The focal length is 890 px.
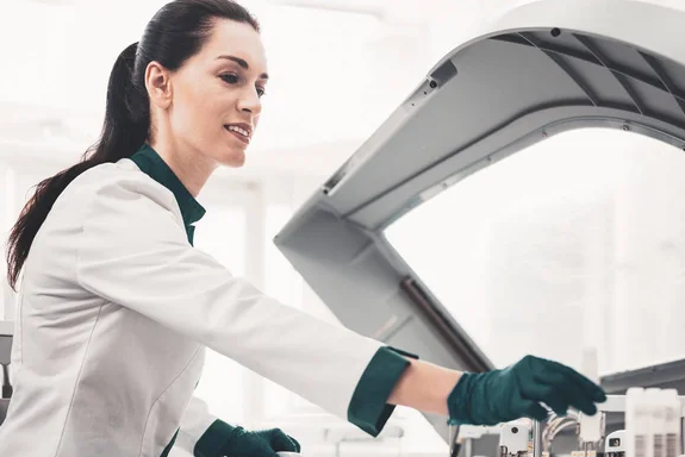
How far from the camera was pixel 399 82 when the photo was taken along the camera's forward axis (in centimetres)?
555

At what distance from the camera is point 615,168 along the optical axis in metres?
2.15

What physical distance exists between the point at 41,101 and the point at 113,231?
4783mm

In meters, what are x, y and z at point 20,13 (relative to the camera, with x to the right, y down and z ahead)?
(-1.82, -1.22, 5.05)

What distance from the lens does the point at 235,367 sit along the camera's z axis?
20.2 ft

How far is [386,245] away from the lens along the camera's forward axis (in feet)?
7.35

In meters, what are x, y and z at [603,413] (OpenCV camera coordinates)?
(0.49, 0.34, 1.66)

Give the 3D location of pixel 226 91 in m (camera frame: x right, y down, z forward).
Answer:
(-0.18, -0.21, 1.39)

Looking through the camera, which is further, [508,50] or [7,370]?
[7,370]

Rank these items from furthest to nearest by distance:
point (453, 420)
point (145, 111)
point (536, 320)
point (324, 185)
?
point (536, 320)
point (324, 185)
point (145, 111)
point (453, 420)

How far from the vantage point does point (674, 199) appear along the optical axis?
2195 mm

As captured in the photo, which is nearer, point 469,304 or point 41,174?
point 469,304

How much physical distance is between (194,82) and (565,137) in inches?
29.0

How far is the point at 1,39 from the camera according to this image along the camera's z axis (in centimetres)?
523

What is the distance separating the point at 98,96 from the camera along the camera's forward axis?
5557 millimetres

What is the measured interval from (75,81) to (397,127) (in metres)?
4.23

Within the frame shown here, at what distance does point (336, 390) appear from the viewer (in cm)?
100

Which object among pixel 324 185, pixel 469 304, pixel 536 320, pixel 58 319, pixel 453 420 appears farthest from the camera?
pixel 536 320

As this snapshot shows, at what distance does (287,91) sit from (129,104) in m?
4.18

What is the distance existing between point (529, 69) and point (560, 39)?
169 millimetres

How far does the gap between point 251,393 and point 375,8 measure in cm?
274

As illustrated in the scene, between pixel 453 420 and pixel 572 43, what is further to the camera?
pixel 572 43

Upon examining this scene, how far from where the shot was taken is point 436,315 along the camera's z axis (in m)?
2.29
